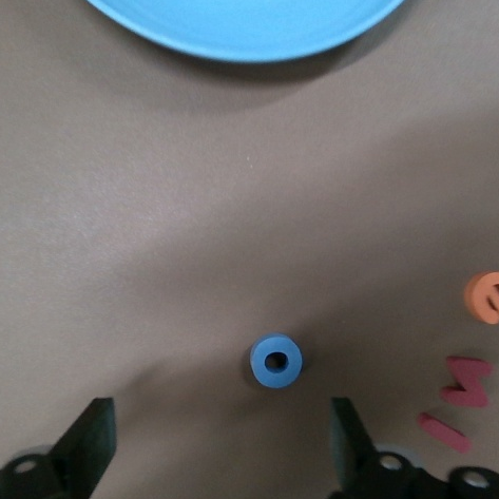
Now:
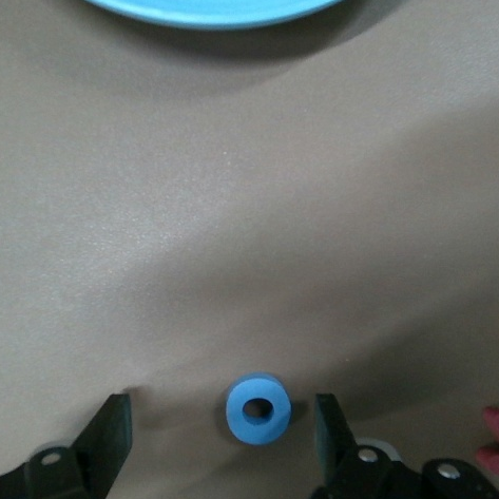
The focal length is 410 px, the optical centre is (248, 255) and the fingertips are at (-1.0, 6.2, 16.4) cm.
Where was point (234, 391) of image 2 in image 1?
[257, 347]
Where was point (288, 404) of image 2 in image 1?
[300, 355]
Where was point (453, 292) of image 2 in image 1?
[423, 268]
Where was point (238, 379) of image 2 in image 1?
[258, 339]
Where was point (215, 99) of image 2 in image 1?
[240, 114]
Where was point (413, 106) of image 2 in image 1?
[395, 121]
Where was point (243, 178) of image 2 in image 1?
[262, 178]
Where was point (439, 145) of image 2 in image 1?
[415, 151]
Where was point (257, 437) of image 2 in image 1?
[277, 382]
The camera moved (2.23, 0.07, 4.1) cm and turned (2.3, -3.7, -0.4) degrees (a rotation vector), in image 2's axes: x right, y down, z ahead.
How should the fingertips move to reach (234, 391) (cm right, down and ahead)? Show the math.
In image 1: (257, 347)
Lens distortion: small
Without the rotation = (257, 347) rotated by (-2.3, 3.7, 0.4) degrees = (283, 365)
Shift in x = 283 - 234 = 49 px
Pixels from centre = 283 - 248 = 35 px
Depth = (focal length · move right - pixels from centre · move ahead) / shift = (410 · 2.23 - 35 · 4.1) / 49 = (914.3 - 143.5) / 49 = 770.8 / 49 = 15.7 cm
Right of the camera = (x - centre x) · depth / focal length = (234 - 248) · 15.7 / 410 = -0.5 cm
Down from the camera = (y - centre y) · depth / focal length = (391 - 255) · 15.7 / 410 = 5.2 cm
Offset = (right, down, depth) - fingertips = (-0.5, 5.2, 15.7) - (-1.0, 6.2, 16.4) = (0.5, -1.0, -0.7) cm
Between the fingers? maybe
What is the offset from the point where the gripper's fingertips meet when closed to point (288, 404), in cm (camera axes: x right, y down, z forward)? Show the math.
In image 1: (300, 355)
Lens distortion: small
Without the rotation = (300, 355) rotated by (-2.3, 3.7, 0.4) degrees = (327, 374)
Shift in x = 327 - 288 = 39 px
Pixels from centre = 327 - 248 = 79 px
Depth = (focal length · move right - pixels from centre · move ahead) / shift = (410 · 2.23 - 79 · 4.1) / 39 = (914.3 - 323.9) / 39 = 590.4 / 39 = 15.1 cm
Right of the camera = (x - centre x) · depth / focal length = (288 - 248) · 15.1 / 410 = 1.5 cm
Down from the camera = (y - centre y) · depth / focal length = (404 - 255) · 15.1 / 410 = 5.5 cm
Offset = (right, down, depth) - fingertips = (1.5, 5.5, 15.1) - (-1.0, 6.2, 16.4) = (2.5, -0.7, -1.3) cm
Between the fingers? maybe
